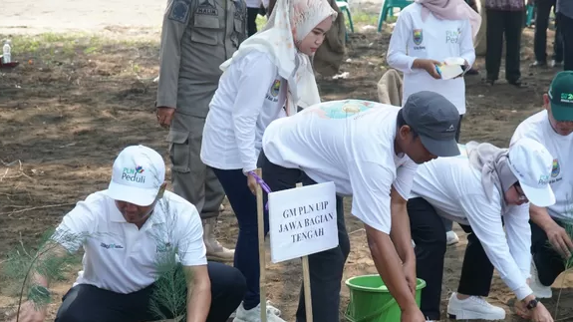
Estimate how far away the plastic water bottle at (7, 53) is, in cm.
1271.9
